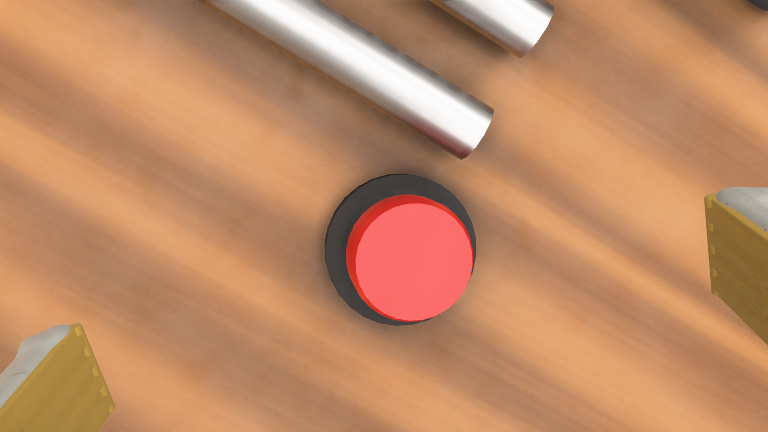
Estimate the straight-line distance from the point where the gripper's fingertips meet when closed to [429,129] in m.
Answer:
0.14

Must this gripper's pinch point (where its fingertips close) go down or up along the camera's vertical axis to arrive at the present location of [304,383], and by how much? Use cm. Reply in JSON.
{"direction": "down", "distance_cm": 5.5}

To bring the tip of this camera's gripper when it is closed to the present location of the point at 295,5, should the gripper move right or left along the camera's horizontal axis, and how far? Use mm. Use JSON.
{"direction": "left", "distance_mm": 37}

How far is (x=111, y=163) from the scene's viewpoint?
1.024 ft

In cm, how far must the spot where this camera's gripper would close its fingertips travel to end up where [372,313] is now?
15.4

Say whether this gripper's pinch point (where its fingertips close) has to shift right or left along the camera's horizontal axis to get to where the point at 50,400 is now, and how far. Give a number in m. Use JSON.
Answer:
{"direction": "left", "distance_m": 0.072}

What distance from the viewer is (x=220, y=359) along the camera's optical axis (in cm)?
32.8

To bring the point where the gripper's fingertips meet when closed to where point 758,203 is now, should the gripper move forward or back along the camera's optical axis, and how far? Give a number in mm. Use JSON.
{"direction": "back", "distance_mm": 23}

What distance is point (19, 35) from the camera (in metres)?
0.30

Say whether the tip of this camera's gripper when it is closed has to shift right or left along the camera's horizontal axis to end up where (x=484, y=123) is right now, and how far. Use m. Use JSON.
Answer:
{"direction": "right", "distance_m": 0.039}

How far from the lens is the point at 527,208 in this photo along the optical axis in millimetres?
341

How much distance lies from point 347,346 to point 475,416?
0.07m

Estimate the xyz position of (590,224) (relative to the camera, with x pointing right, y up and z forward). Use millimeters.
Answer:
(97, -4, 346)

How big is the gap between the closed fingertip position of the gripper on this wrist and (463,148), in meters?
0.15

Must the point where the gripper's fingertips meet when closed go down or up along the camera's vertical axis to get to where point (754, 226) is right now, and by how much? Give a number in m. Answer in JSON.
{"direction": "up", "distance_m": 0.019}

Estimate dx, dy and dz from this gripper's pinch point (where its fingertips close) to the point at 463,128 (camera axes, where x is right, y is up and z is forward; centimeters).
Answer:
(3.1, 5.7, 13.0)

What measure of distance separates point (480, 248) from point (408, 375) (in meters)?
0.07

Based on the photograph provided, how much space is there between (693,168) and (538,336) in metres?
0.11

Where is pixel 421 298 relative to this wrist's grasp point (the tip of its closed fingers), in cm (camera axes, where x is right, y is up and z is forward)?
(1.3, -1.3, 12.7)

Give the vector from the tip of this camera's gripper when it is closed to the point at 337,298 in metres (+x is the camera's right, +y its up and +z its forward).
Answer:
(-0.023, -0.016, 0.161)
